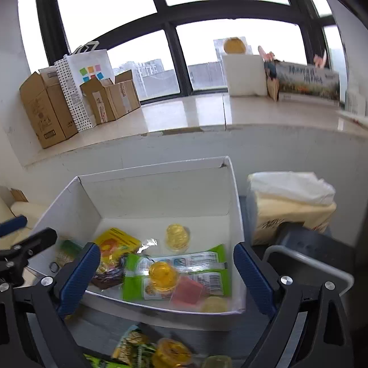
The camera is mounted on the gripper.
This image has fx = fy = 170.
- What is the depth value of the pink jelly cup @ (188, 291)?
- about 0.193 m
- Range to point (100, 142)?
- about 0.425 m
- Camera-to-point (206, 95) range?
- about 0.745 m
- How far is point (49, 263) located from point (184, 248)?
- about 0.232 m
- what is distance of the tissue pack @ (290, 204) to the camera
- about 0.199 m
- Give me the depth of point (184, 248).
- about 0.266 m
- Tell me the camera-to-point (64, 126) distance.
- about 0.624 m
